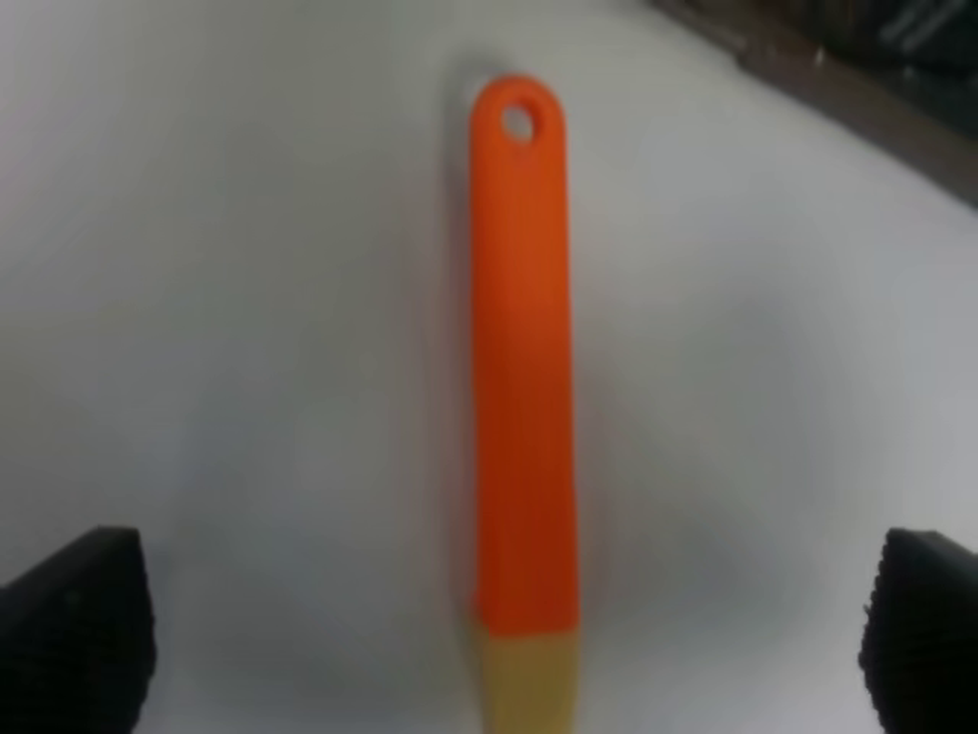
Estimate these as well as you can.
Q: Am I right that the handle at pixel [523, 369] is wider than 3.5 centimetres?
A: no
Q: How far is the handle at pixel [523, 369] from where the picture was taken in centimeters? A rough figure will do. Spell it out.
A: thirteen centimetres
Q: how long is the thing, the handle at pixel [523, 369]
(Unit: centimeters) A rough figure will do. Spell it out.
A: eight centimetres
